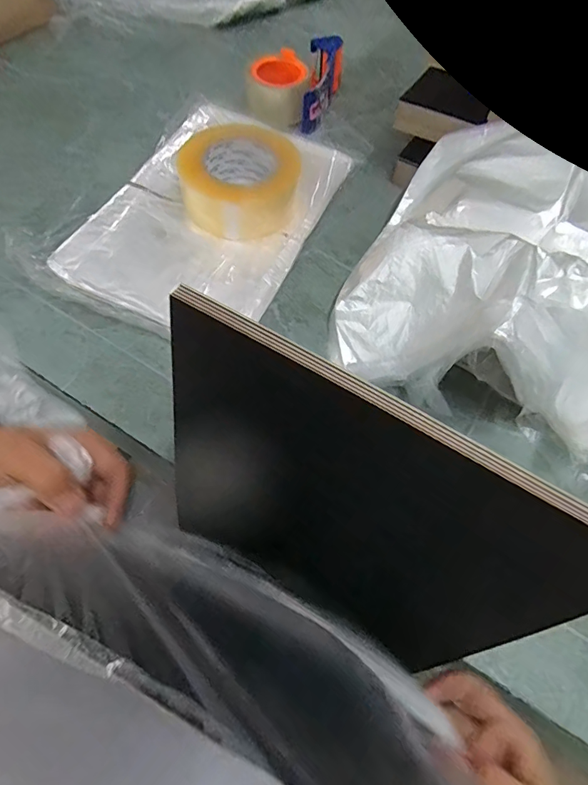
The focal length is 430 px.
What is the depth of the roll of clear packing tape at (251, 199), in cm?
48.1
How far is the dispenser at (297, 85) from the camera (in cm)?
60.3
